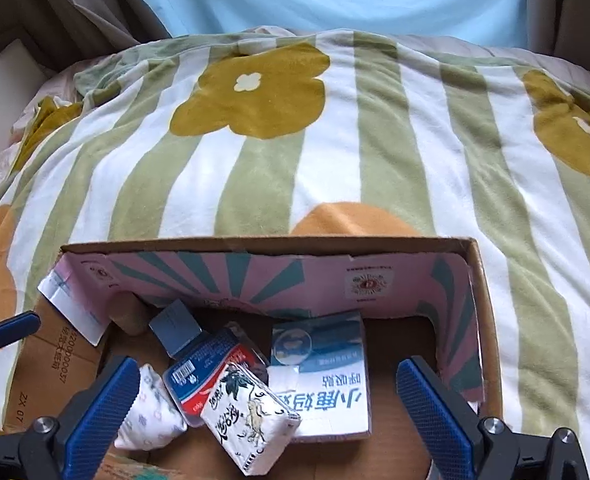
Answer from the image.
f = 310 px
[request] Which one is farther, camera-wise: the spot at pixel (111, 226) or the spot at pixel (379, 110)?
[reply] I think the spot at pixel (379, 110).
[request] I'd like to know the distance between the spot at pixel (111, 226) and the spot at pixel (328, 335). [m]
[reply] I get 0.271 metres.
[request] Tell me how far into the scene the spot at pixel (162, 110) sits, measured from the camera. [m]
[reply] About 0.468 metres from the camera.
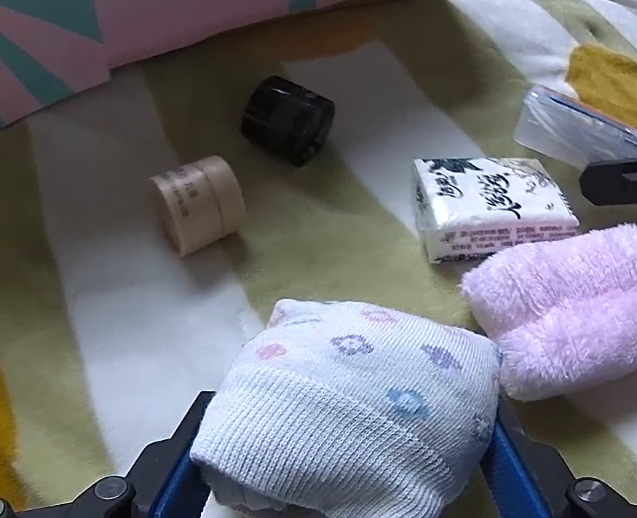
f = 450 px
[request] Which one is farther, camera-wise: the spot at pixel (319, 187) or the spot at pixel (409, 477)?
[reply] I think the spot at pixel (319, 187).
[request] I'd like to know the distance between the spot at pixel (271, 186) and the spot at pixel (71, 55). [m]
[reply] I get 0.122 metres.
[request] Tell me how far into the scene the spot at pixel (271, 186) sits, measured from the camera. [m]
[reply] About 0.198 metres from the camera.
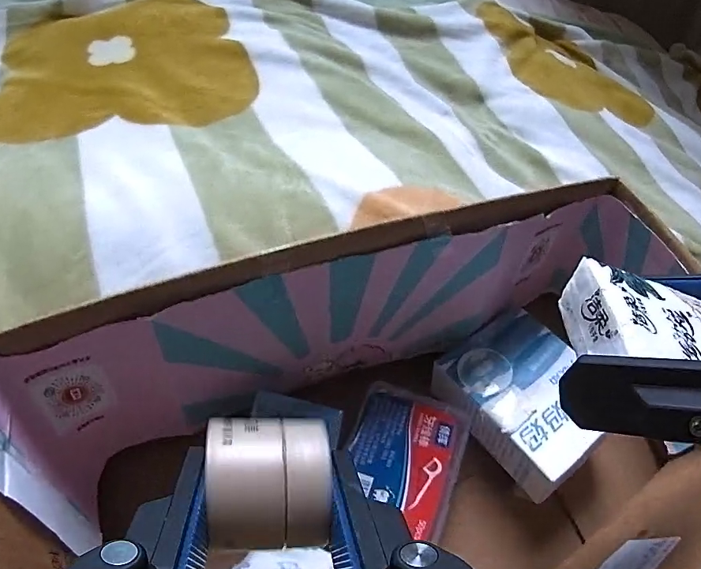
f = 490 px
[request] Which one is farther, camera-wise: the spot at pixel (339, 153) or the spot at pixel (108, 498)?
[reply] I think the spot at pixel (339, 153).
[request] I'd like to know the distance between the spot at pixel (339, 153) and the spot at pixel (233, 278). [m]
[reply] I get 0.210 metres.
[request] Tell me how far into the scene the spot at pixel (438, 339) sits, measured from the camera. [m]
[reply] About 0.248 metres from the camera.
